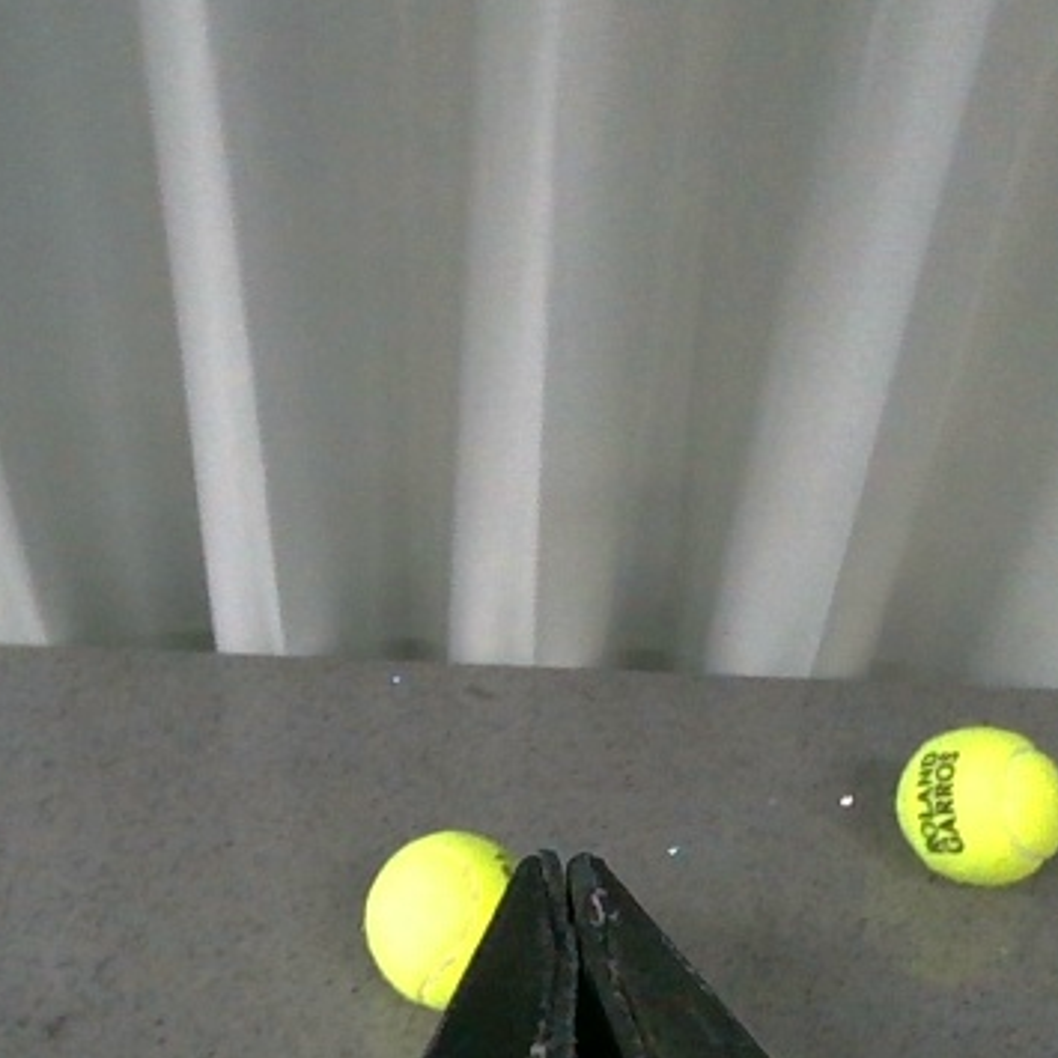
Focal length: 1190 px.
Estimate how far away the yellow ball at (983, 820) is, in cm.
51.4
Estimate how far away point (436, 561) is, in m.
0.64
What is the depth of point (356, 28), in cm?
49.1
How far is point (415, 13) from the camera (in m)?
0.49
